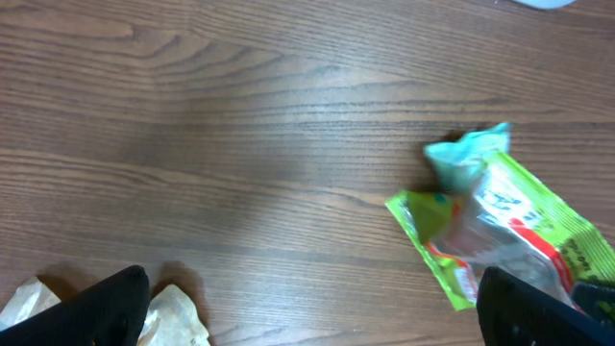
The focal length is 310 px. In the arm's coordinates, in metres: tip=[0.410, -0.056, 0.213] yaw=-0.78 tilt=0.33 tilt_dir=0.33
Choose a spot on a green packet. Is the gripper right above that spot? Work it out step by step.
Green packet: at (509, 227)
Where the gripper would land: (274, 171)
Error right in the picture ≈ 0.168 m
Error up in the picture ≈ -0.026 m
Picture right, in the arm's axes = (cos(yaw), sin(yaw)) = (cos(-0.78), sin(-0.78)) = (0.711, -0.703)
Picture up, in the arm's axes = (-sin(yaw), cos(yaw)) = (0.703, 0.711)
Move = error right × picture right + error up × picture up = 0.168 × (0.711, -0.703) + (-0.026) × (0.703, 0.711) = (0.101, -0.137) m
Goal = tip + move = (0.410, -0.056) + (0.101, -0.137) = (0.511, -0.193) m
Distance to move = √(0.101² + (-0.137)²) = 0.170 m
Lined up (within 0.02 m)? 0.170 ≥ 0.02, so no
